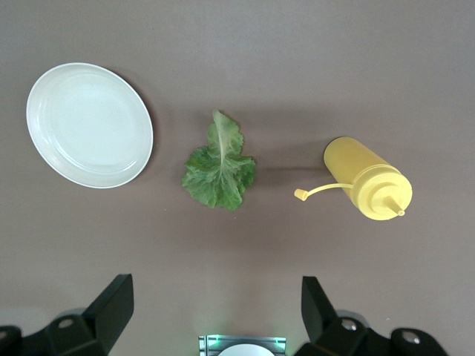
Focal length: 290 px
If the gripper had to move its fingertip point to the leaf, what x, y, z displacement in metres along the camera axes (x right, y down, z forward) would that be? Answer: [-0.024, -0.065, 0.314]
